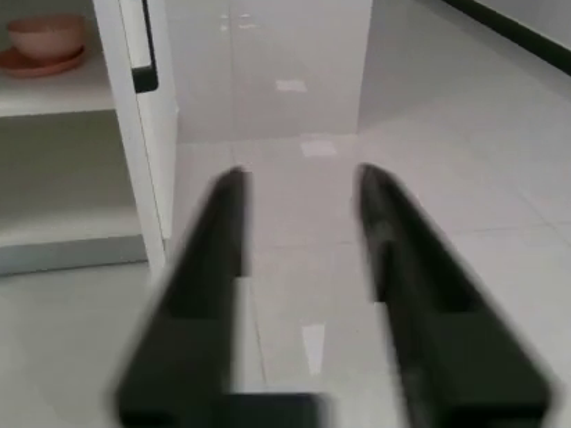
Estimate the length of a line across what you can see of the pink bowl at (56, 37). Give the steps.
Real size ≈ 12.6 cm
Edge pixels: (12, 41), (83, 35)
Size in the image = √((83 - 12)² + (41 - 35)²) = 71 px
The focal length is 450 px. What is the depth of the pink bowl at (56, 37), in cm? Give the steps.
Depth = focal length × real size / size in the image = 450 × 12.6 / 71 = 79.9 cm
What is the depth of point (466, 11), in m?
2.388
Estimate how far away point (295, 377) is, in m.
0.799
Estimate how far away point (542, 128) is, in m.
1.478
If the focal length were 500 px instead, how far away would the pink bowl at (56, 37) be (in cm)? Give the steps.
Depth = focal length × real size / size in the image = 500 × 12.6 / 71 = 88.7 cm
